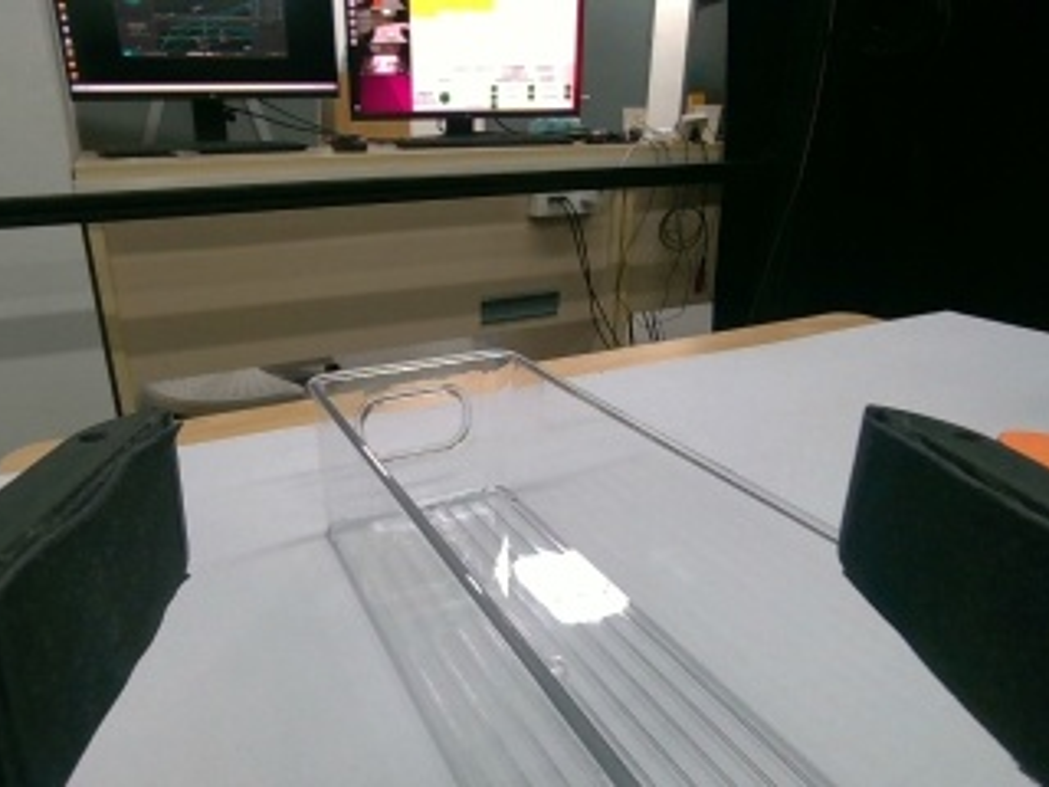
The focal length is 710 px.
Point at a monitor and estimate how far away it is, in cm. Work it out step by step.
Position in the image: (454, 60)
Endpoints: (349, 67), (581, 67)
Apparent span = 581 - 349 = 232 px
Physical span ≈ 63.1 cm
Distance from the camera = focal length · physical span / apparent span = 710 · 63.1 / 232 = 193.1 cm
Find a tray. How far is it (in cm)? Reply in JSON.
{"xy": [483, 464], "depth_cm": 35.2}
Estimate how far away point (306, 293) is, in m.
1.53
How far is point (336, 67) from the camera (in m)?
1.76
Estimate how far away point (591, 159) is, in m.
1.66
